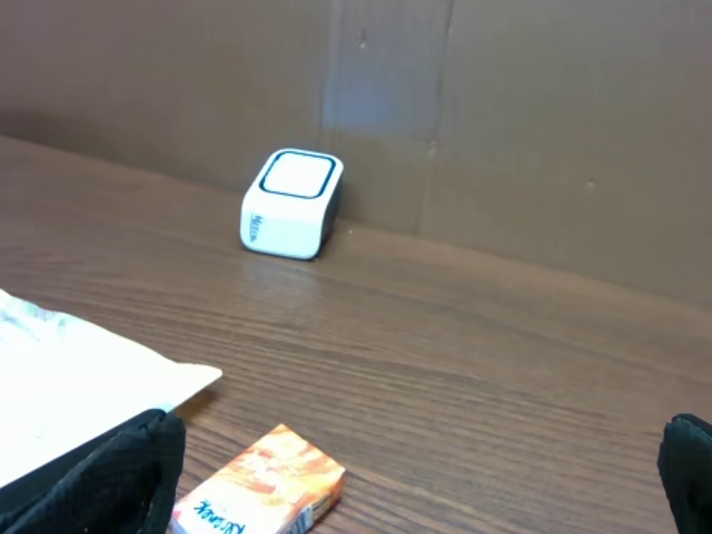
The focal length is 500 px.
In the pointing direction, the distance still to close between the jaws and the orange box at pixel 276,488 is 4.4in.
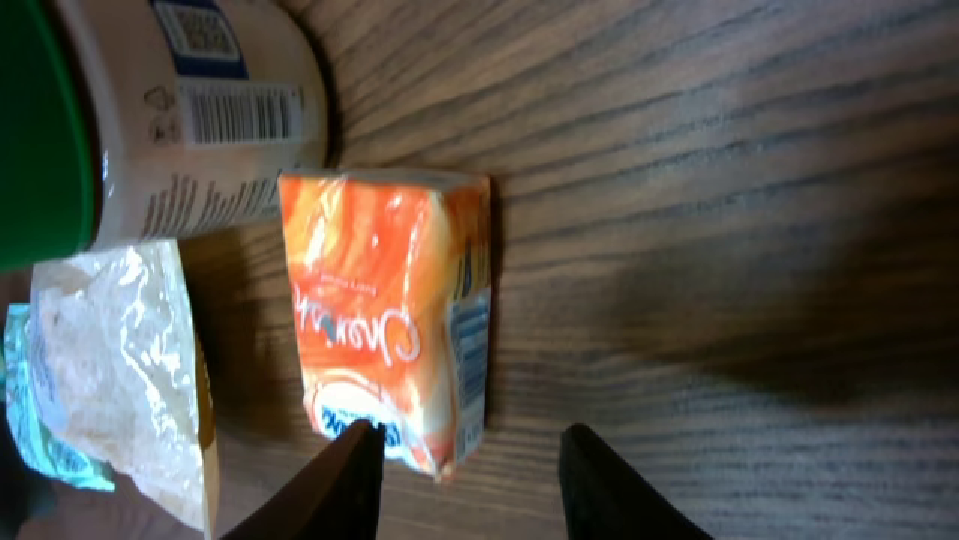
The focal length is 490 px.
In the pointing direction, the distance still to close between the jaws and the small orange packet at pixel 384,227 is 1.0in.
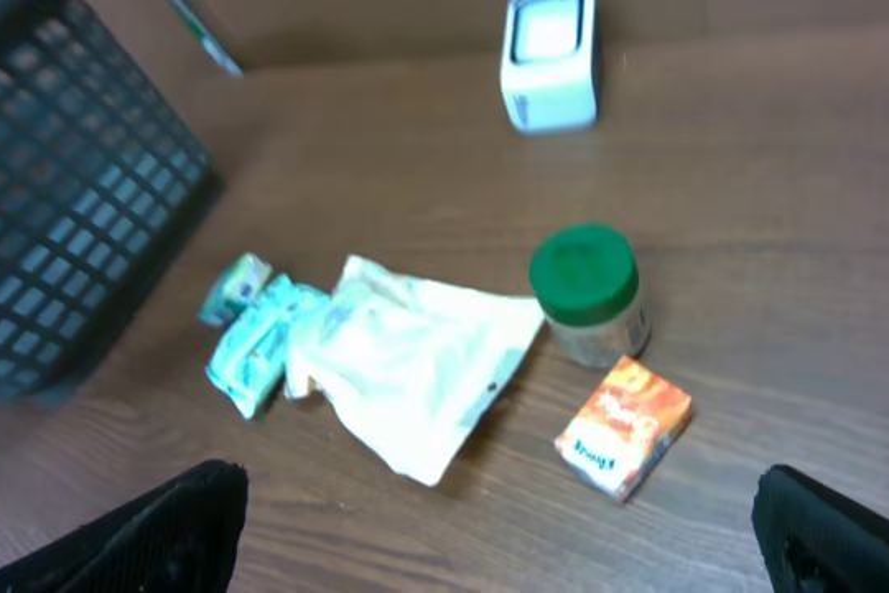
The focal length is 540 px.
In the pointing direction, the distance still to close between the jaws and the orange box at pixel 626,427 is 7.3in.
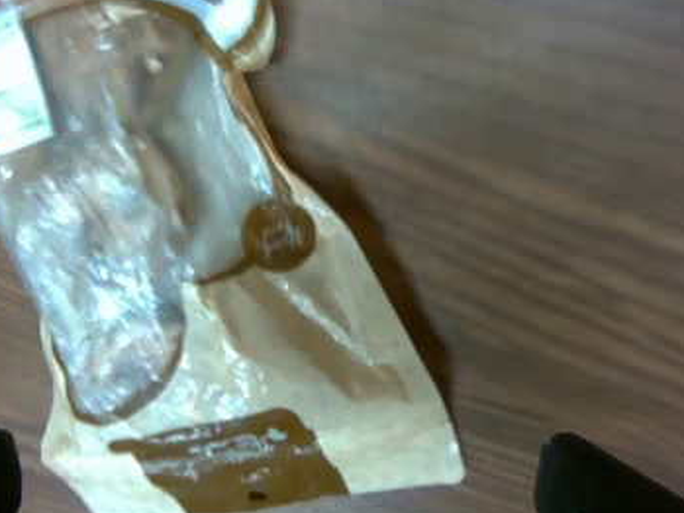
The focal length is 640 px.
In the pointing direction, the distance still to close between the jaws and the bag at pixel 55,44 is 4.8in.
